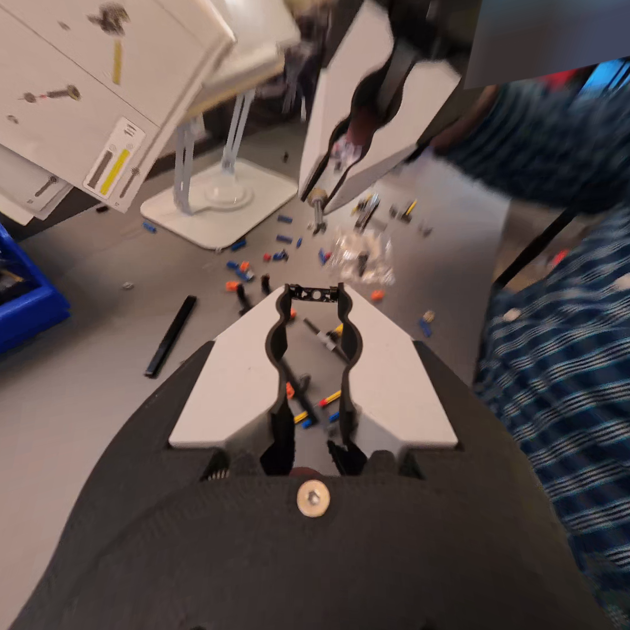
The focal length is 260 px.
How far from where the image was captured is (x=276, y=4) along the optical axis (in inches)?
15.26

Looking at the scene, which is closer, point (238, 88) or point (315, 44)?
point (238, 88)

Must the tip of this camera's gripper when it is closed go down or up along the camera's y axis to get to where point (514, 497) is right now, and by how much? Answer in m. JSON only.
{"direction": "down", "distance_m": 0.052}

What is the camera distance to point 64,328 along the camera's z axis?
281 millimetres

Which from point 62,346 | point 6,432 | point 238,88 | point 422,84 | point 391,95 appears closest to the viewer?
point 422,84

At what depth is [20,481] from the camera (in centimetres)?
20.6

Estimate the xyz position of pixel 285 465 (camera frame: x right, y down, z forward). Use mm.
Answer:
(-26, 131, 230)

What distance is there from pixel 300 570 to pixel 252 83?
0.452 metres

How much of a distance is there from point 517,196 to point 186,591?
433 mm

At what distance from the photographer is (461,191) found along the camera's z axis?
538 millimetres

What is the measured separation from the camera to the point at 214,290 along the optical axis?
1.087ft

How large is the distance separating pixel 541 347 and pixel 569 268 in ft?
0.302

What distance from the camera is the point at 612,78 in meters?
1.696

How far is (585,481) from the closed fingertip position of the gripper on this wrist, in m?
0.239

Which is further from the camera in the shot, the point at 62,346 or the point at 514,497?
the point at 62,346

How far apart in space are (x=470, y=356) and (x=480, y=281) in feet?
0.461

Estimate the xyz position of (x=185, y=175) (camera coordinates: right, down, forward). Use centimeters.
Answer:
(-17.0, -18.3, 34.7)

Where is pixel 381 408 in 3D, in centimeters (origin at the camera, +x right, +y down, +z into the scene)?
(1.8, 2.5, 7.0)

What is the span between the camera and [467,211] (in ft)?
1.637

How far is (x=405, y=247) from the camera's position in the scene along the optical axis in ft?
1.369

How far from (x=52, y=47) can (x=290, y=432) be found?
338 millimetres

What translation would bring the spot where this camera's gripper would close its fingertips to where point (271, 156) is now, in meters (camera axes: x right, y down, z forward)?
(-0.091, -0.316, 0.399)

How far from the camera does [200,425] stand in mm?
66

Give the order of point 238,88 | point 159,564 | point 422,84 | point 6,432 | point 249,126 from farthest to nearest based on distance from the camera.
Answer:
point 249,126
point 238,88
point 6,432
point 422,84
point 159,564

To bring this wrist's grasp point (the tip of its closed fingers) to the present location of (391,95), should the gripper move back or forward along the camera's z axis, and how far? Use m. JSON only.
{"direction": "forward", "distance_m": 0.023}

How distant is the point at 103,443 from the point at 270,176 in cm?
46.9

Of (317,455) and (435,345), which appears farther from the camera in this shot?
(435,345)
